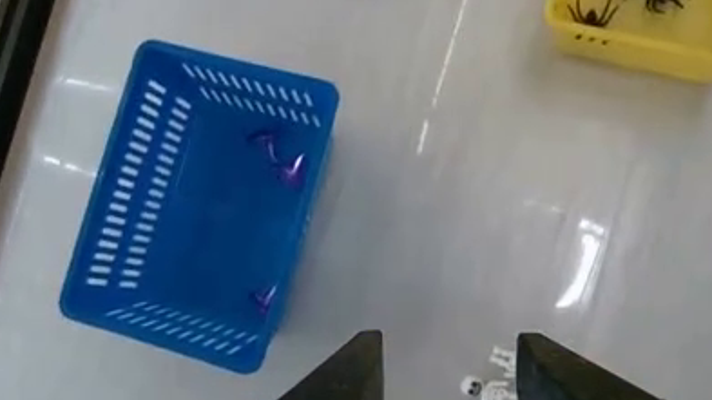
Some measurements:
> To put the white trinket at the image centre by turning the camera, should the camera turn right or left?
Right.
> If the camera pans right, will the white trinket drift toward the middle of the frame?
Yes.
